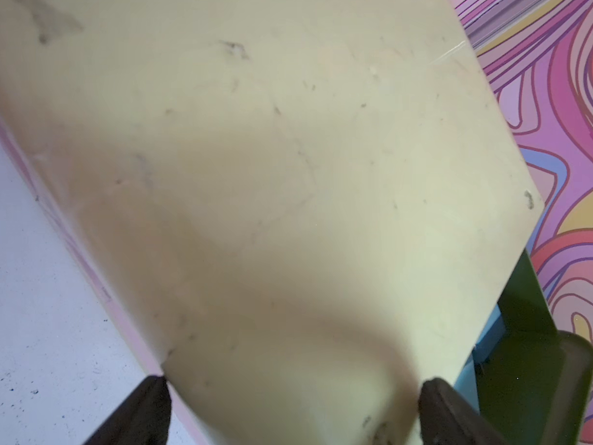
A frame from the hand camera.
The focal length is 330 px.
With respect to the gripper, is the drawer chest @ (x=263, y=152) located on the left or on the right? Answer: left
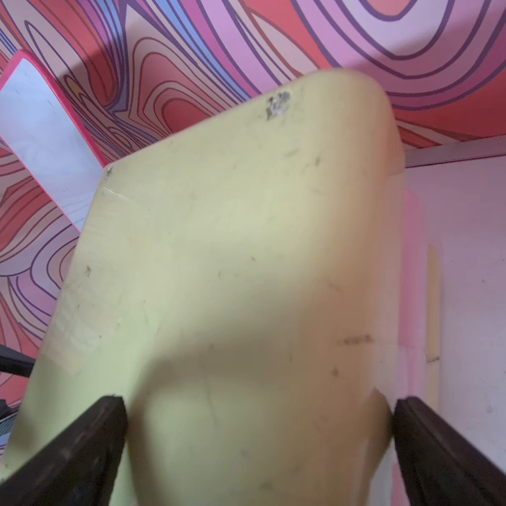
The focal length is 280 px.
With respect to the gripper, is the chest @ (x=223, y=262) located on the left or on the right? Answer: left
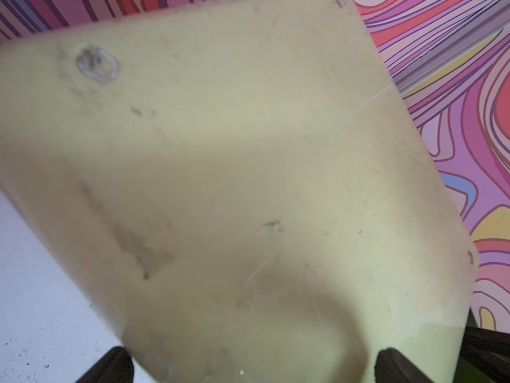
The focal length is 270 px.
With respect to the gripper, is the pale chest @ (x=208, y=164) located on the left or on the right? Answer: left
